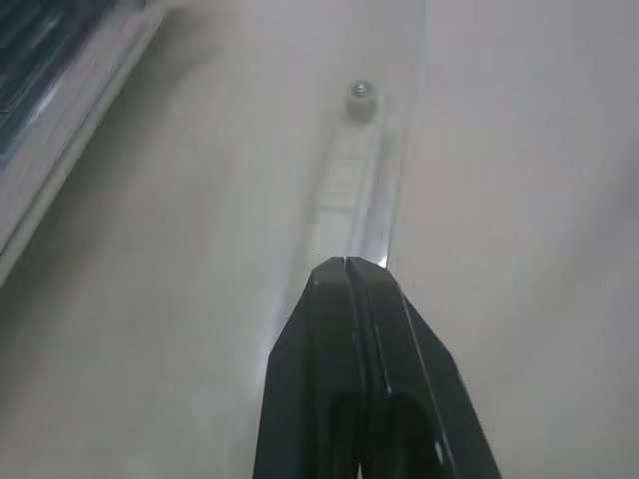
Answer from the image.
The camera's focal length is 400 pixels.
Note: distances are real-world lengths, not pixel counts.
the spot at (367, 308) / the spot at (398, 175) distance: 9.1 centimetres
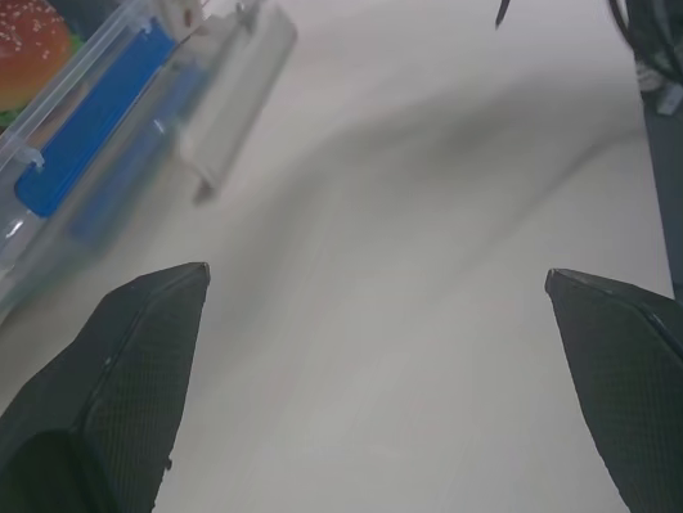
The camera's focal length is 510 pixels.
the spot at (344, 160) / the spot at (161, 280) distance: 27.8 centimetres
